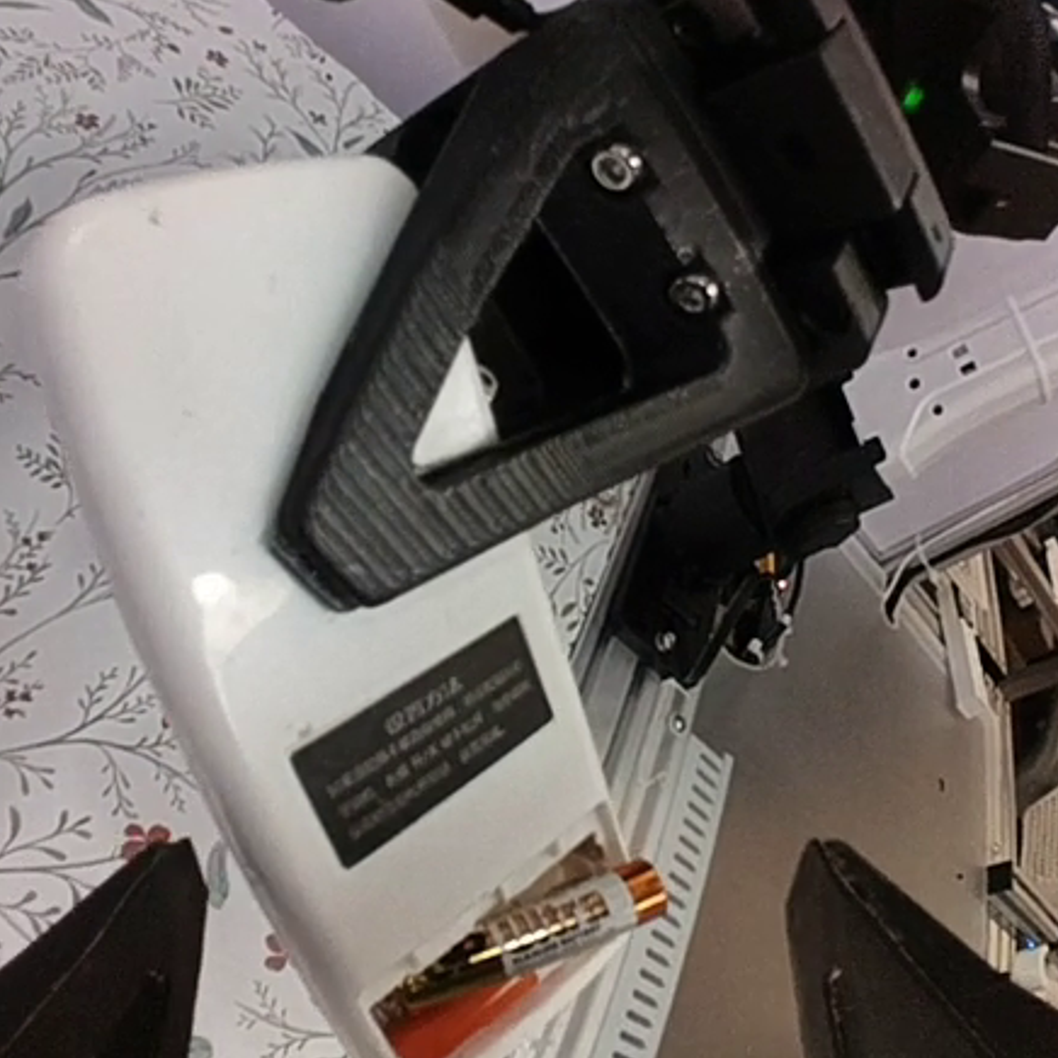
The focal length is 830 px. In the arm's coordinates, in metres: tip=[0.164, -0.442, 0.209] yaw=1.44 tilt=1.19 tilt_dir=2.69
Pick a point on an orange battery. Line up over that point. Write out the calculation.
Orange battery: pixel (539, 950)
Going straight down, the gripper lands at: (458, 904)
Error right in the picture ≈ 0.016 m
Error up in the picture ≈ -0.006 m
Picture right, in the arm's axes = (cos(yaw), sin(yaw)) = (cos(1.44), sin(1.44)) = (0.130, 0.991)
Picture up, in the arm's axes = (-sin(yaw), cos(yaw)) = (-0.991, 0.130)
Move = error right · picture right + error up · picture up = 0.016 · (0.130, 0.991) + (-0.006) · (-0.991, 0.130) = (0.008, 0.015) m
Target = tip + move = (0.164, -0.442) + (0.008, 0.015) = (0.172, -0.427) m
Length of the move = √(0.008² + 0.015²) = 0.017 m
Lined up to begin with (within 0.02 m)? 0.017 < 0.02, so yes
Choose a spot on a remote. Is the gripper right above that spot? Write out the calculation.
Remote: pixel (236, 508)
Going straight down, the gripper lands at: (458, 904)
Error right in the picture ≈ -0.044 m
Error up in the picture ≈ 0.034 m
Picture right, in the arm's axes = (cos(yaw), sin(yaw)) = (cos(1.44), sin(1.44)) = (0.130, 0.991)
Picture up, in the arm's axes = (-sin(yaw), cos(yaw)) = (-0.991, 0.130)
Move = error right · picture right + error up · picture up = -0.044 · (0.130, 0.991) + 0.034 · (-0.991, 0.130) = (-0.039, -0.039) m
Target = tip + move = (0.164, -0.442) + (-0.039, -0.039) = (0.125, -0.481) m
Length of the move = √((-0.039)² + (-0.039)²) = 0.055 m
Lined up (within 0.02 m)? 0.055 ≥ 0.02, so no
